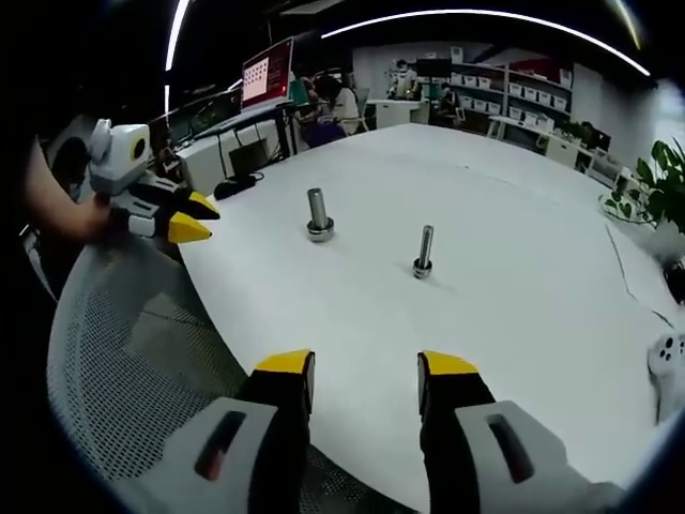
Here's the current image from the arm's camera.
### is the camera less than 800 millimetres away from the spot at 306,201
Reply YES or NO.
YES.

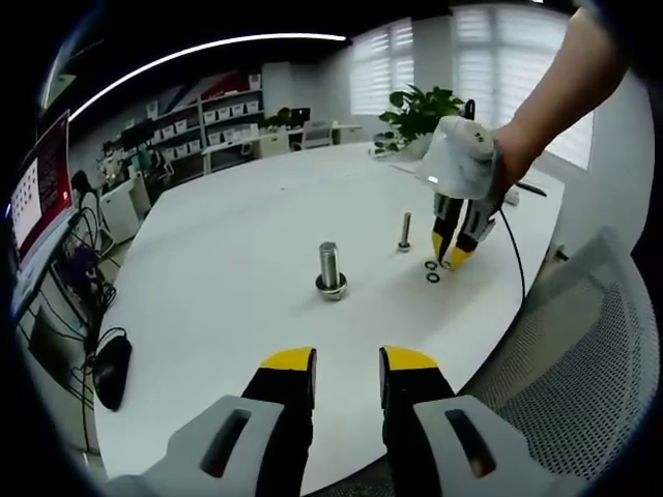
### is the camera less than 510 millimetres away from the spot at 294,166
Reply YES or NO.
NO.

